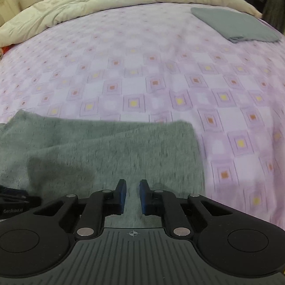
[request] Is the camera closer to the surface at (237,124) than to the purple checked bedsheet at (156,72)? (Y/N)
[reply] Y
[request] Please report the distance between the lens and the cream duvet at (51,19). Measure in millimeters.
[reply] About 543 millimeters
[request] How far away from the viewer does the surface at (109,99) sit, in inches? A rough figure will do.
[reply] About 10 inches
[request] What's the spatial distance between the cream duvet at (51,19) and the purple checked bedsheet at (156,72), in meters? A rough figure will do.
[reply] About 0.73 meters
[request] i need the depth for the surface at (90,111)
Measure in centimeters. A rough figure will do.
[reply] About 26 centimeters
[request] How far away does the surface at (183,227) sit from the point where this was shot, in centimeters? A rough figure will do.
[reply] About 6 centimeters
